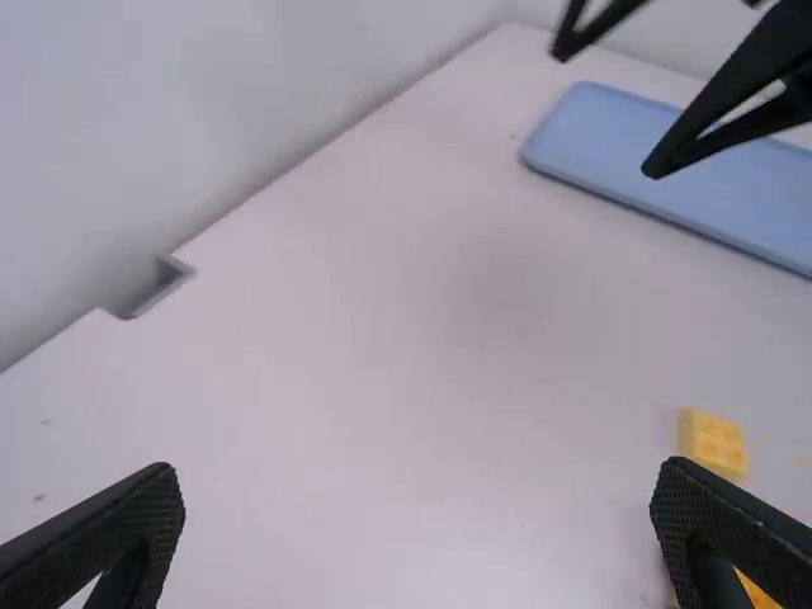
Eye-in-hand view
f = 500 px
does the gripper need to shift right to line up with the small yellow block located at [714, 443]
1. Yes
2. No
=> 1. Yes
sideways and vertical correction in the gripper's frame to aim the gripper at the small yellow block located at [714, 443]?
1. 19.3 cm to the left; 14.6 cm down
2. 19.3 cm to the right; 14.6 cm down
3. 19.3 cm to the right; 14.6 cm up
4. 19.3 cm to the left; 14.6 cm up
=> 2. 19.3 cm to the right; 14.6 cm down
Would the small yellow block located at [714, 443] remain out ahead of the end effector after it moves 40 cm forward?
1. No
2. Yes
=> 1. No
